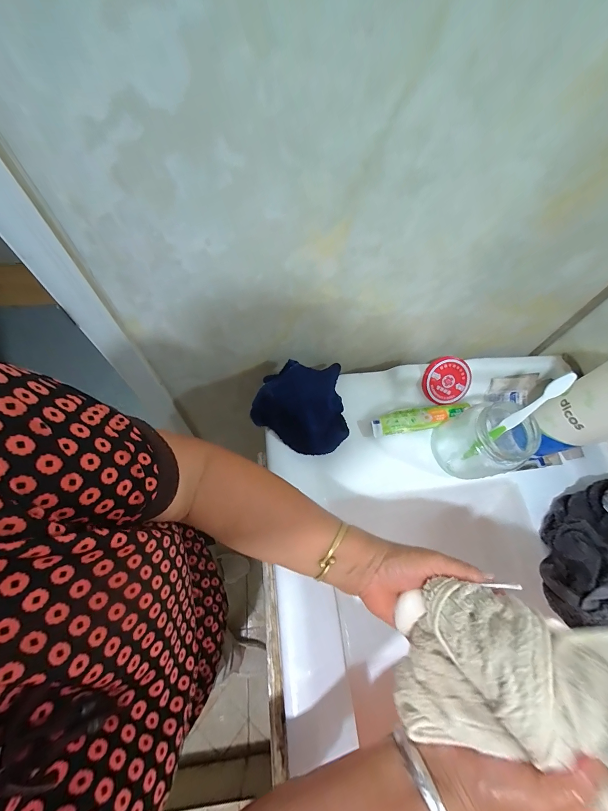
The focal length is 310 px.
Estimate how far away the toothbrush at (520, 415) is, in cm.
34.9
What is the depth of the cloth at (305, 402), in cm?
39.9
